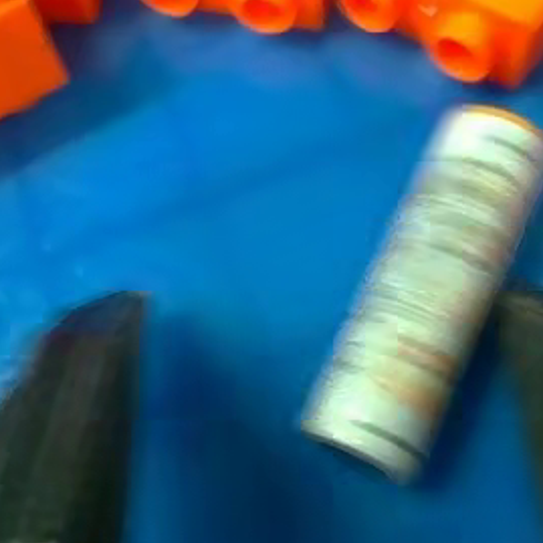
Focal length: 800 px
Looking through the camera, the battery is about 9.6 centimetres away.
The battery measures 1.5 centimetres across.
